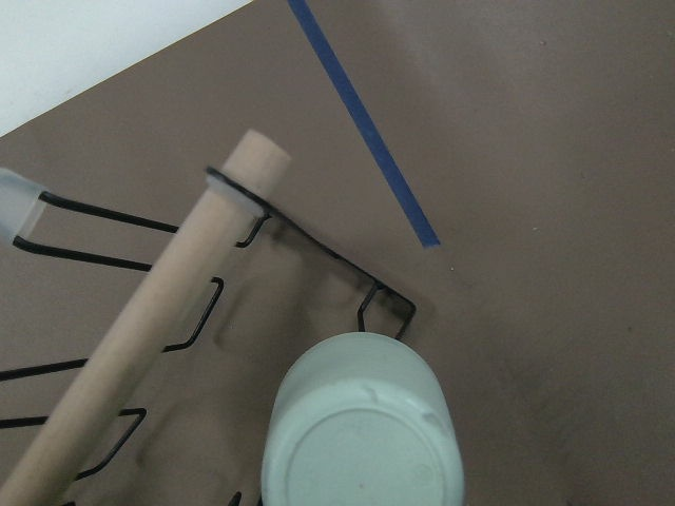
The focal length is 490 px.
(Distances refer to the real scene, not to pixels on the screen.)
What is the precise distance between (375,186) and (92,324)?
196 mm

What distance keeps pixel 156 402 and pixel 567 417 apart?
0.244 metres

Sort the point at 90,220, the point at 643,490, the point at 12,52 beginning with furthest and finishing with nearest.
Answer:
the point at 12,52, the point at 90,220, the point at 643,490

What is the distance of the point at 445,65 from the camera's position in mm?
308

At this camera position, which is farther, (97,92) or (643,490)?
(97,92)

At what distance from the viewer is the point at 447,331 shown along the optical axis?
292mm

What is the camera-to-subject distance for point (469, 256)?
29.6 cm

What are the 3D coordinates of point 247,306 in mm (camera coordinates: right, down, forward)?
(-56, 31, 300)

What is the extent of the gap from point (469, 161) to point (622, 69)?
0.360ft

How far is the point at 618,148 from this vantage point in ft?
0.969

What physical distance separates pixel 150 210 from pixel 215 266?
0.206m

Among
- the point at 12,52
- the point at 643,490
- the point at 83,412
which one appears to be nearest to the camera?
the point at 83,412

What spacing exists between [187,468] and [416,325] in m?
0.161

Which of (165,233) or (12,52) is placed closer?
(165,233)

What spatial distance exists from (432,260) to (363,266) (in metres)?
0.042

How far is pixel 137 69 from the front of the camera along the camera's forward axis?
1.058 ft

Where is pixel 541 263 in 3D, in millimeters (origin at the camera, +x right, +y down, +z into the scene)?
(121, 4, 292)

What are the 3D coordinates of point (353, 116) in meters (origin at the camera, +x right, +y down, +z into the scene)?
(0.010, -0.088, 0.310)

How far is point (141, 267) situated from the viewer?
0.306m

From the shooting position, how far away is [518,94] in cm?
30.3

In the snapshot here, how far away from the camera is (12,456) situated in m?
0.298

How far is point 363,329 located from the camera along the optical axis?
293mm

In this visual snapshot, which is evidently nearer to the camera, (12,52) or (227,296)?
(227,296)
